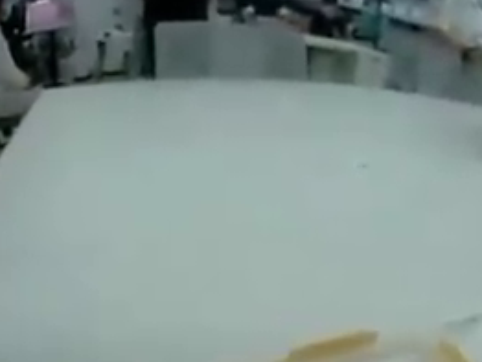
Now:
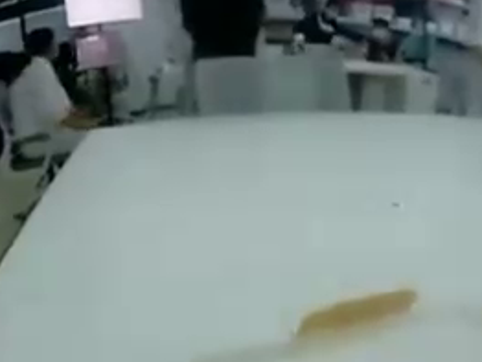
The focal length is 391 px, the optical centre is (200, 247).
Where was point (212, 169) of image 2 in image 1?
[176, 130]
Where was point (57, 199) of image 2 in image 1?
[15, 158]
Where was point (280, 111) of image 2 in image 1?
[237, 78]
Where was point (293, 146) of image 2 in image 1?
[255, 111]
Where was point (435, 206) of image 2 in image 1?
[401, 175]
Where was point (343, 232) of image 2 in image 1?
[317, 194]
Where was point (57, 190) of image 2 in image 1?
[15, 148]
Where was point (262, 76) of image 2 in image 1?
[222, 43]
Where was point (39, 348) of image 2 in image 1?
[15, 312]
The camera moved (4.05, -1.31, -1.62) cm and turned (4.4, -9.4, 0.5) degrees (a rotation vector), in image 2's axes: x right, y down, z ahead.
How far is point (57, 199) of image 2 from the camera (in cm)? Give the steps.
In image 1: (15, 158)
Lens distortion: too large to triangulate
Depth ~ 57.9 cm
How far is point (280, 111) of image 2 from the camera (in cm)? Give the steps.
In image 1: (237, 78)
Lens distortion: too large to triangulate
Depth ~ 102.0 cm
